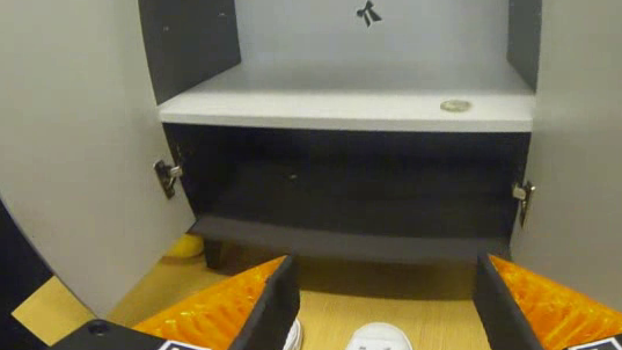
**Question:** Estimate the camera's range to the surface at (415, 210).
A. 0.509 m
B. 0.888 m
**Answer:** A

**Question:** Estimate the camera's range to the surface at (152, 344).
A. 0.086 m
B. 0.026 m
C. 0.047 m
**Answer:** A

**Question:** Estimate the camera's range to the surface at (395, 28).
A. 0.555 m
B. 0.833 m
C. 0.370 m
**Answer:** A

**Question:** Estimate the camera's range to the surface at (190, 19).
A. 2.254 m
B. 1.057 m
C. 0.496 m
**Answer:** C

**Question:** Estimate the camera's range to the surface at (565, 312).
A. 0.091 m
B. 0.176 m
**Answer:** A

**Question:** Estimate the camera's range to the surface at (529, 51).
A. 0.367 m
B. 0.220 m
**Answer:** A

